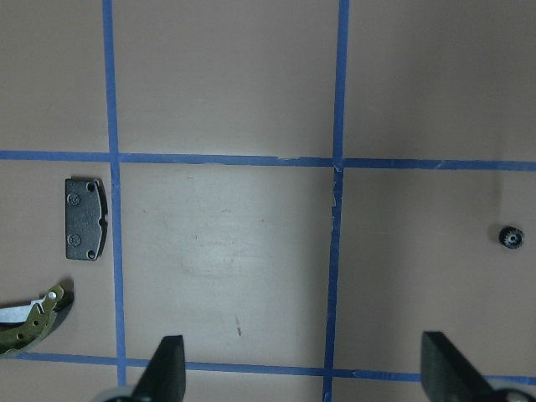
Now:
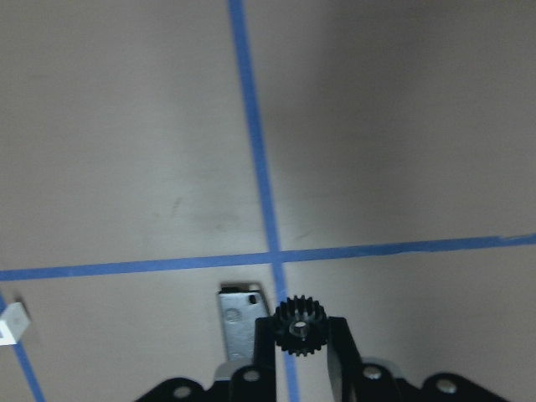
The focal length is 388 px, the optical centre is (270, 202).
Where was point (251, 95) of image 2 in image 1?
[103, 32]
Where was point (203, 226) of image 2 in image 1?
[62, 126]
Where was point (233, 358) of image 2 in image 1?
[71, 238]
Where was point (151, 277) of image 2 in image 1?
[19, 164]
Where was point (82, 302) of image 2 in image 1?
out of view
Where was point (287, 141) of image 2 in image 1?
[126, 67]
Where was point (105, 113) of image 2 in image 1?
[6, 34]
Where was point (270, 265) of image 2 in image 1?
[108, 163]
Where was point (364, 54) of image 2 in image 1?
[179, 12]
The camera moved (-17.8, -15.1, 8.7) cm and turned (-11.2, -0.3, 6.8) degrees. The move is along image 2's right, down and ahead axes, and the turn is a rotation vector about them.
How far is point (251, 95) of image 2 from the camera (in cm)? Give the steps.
Match in image 1: (103, 32)
Lens distortion: small
With the camera's turn undone = (103, 32) rotated by (11.2, 0.3, -6.8) degrees = (61, -43)
Disparity in x = 61 - 251 = -190 px
Pixels from centre = 61 - 270 = -209 px
Depth = (focal length × move right - pixels from centre × move ahead) / disparity = (388 × (-17.8) - (-209) × 8.7) / (-190) = (-6906.4 - (-1818.3)) / (-190) = -5088.1 / (-190) = 26.8 cm
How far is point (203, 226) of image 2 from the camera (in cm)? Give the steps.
Match in image 1: (62, 126)
Lens distortion: small
With the camera's turn undone = (62, 126) rotated by (11.2, 0.3, -6.8) degrees = (41, 71)
Disparity in x = 41 - 203 = -162 px
Pixels from centre = 41 - 270 = -229 px
Depth = (focal length × move right - pixels from centre × move ahead) / disparity = (388 × (-17.8) - (-229) × 8.7) / (-162) = (-6906.4 - (-1992.3)) / (-162) = -4914.1 / (-162) = 30.3 cm
